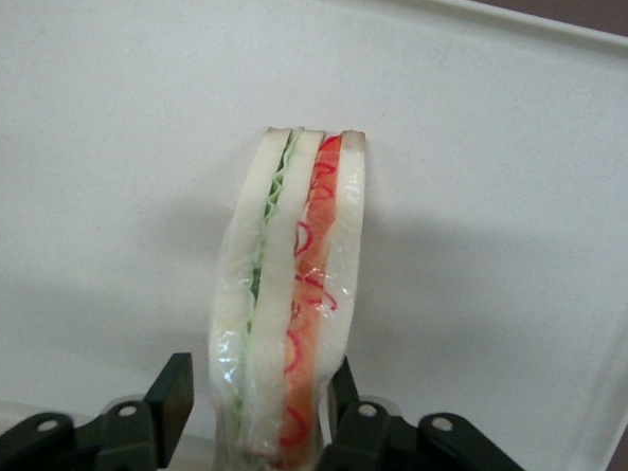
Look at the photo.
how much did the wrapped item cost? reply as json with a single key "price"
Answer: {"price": "can't tell from the photo"}
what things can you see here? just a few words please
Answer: wrapped sandwich, white tray, black gripper fingers
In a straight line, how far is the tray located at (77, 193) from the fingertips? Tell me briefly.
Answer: About 128 mm straight-line.
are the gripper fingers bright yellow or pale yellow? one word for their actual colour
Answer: black
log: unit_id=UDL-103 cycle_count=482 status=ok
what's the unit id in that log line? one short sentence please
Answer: the unit id is UDL-103.
